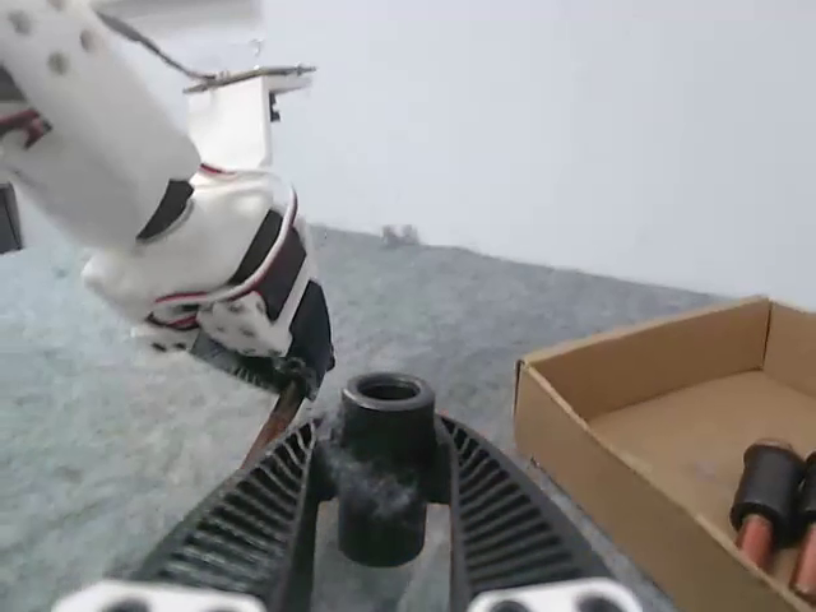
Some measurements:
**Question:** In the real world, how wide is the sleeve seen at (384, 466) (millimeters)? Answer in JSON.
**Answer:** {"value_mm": 21}

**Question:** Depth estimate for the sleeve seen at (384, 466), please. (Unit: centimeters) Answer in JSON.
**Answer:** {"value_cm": 10.7}

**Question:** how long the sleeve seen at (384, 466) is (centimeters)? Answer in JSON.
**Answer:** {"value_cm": 3.6}

